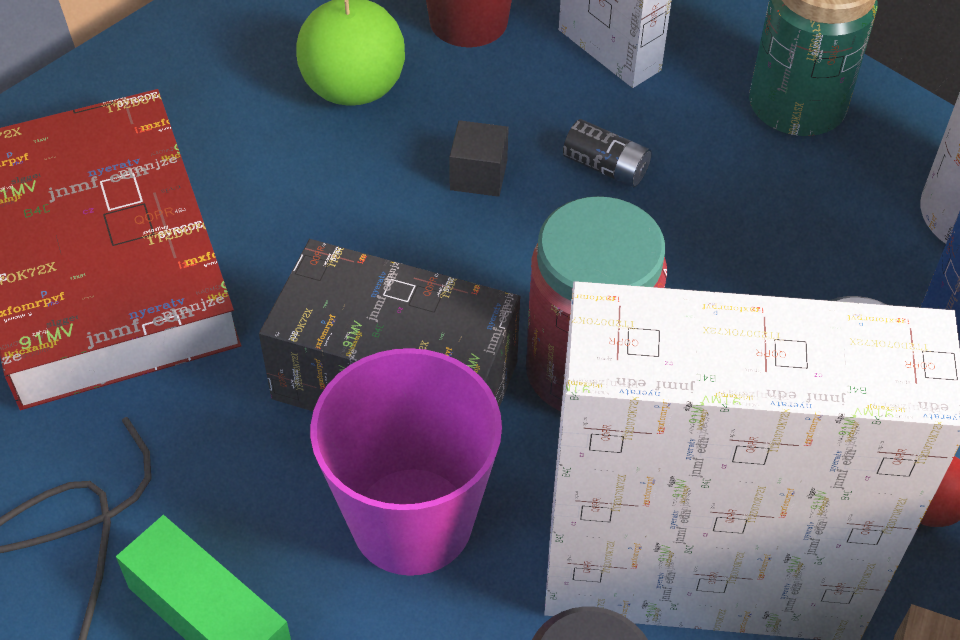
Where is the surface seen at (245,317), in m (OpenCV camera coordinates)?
(-0.138, -0.001, 0.856)

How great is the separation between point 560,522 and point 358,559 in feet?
0.471

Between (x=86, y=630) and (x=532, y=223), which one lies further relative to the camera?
(x=532, y=223)

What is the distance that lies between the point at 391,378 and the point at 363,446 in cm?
4.5

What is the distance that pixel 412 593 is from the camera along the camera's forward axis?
751mm

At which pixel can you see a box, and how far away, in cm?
(377,316), 77.7 cm

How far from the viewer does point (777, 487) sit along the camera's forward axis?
623 mm

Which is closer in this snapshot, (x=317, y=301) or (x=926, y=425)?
(x=926, y=425)

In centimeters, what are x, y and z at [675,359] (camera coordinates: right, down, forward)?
(7.9, 1.6, 59.0)

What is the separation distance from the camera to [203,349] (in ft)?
2.744

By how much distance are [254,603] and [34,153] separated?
33.8 cm

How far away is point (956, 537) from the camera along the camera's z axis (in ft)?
2.533

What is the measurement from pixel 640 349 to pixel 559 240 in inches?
6.28

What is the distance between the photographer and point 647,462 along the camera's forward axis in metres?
0.616

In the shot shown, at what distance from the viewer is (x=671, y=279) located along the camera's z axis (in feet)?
2.871

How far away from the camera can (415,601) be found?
748 millimetres

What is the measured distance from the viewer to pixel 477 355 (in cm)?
76.2

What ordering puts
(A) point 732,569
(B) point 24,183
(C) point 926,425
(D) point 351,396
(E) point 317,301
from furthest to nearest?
(B) point 24,183, (E) point 317,301, (D) point 351,396, (A) point 732,569, (C) point 926,425
